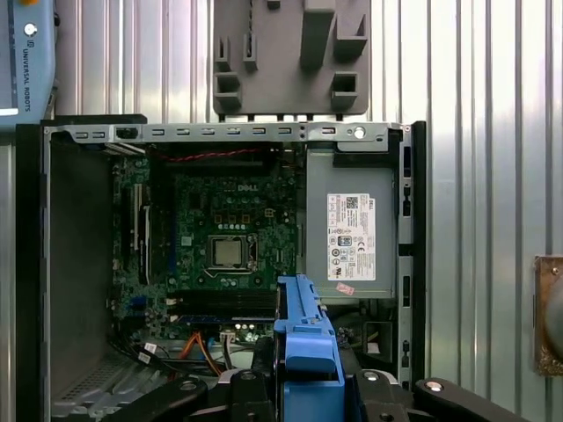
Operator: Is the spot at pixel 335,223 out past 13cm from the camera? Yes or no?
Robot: yes
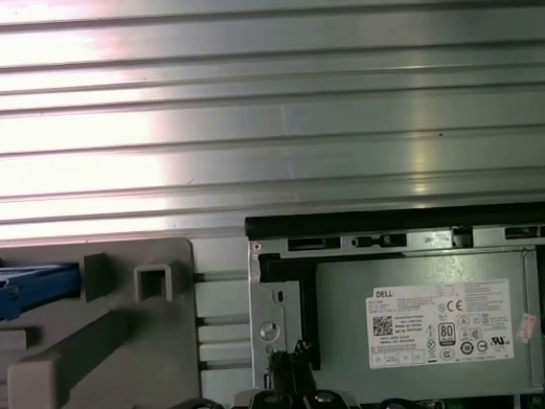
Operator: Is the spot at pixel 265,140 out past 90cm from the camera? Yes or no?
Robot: no
